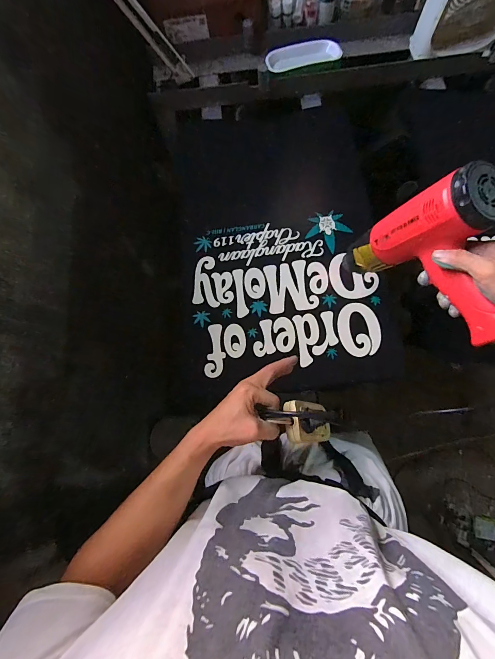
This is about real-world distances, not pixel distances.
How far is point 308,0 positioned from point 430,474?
1725mm

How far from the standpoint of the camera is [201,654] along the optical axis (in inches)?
7.62

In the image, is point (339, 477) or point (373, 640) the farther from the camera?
point (339, 477)

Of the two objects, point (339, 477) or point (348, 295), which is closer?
point (339, 477)

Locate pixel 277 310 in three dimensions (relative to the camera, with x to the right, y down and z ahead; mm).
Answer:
(63, -39, 610)

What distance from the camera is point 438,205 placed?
322mm

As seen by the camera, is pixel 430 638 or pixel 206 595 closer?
pixel 430 638

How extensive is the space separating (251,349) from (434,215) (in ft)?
1.22

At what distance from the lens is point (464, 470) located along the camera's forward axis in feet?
4.33

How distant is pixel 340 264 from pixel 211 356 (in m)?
0.32

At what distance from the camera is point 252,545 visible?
0.977 ft

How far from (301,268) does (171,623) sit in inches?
21.58

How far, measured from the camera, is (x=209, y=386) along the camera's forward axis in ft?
1.94

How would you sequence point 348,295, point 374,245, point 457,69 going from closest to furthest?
point 374,245 → point 348,295 → point 457,69

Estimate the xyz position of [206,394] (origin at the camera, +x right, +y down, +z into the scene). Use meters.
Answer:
(-0.074, 0.121, 0.592)

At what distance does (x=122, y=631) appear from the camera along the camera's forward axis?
0.22 metres

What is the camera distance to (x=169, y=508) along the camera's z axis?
390mm

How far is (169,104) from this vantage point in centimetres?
79.8

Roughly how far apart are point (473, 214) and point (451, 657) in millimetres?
361

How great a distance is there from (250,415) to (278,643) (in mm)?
216

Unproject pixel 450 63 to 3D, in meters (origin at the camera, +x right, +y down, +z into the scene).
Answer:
(0.509, -0.666, 0.729)

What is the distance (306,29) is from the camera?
77.5 cm

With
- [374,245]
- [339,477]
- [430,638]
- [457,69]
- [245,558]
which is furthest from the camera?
[457,69]
